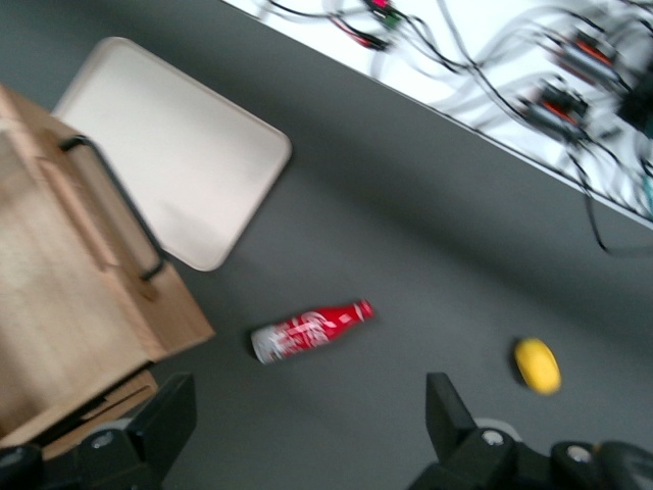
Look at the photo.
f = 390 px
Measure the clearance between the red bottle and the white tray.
around 13 centimeters
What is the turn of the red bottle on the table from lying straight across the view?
around 20 deg
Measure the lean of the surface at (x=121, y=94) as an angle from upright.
around 90 deg
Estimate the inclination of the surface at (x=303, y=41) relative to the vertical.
around 90 deg
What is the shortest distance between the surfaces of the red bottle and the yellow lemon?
around 23 centimeters
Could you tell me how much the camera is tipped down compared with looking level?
around 86 deg
